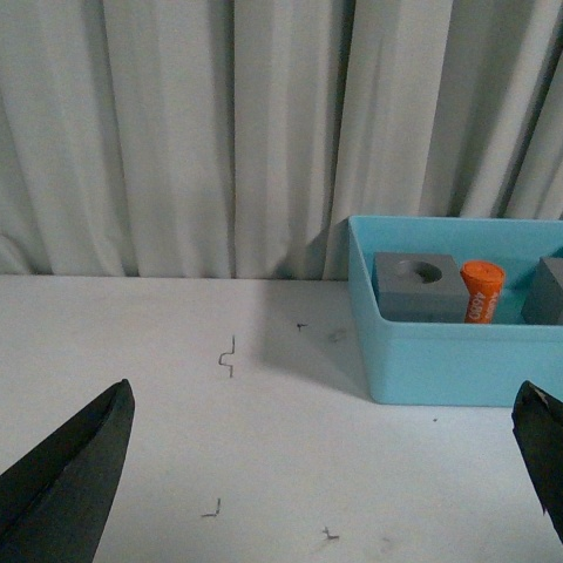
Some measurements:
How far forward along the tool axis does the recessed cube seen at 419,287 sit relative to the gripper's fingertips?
Approximately 34.4 cm.
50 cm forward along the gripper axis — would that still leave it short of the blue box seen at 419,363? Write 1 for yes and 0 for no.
0
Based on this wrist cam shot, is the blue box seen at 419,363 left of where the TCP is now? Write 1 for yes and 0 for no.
0
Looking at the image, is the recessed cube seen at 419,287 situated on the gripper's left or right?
Right.
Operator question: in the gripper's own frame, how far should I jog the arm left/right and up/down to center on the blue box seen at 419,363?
Right: 12.6 cm, then down: 20.2 cm.
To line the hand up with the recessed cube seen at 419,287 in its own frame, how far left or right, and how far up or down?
Right: 14.5 cm, then down: 17.4 cm.
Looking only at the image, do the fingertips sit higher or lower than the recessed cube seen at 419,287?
Lower.
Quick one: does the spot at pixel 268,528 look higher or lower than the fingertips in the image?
Lower.
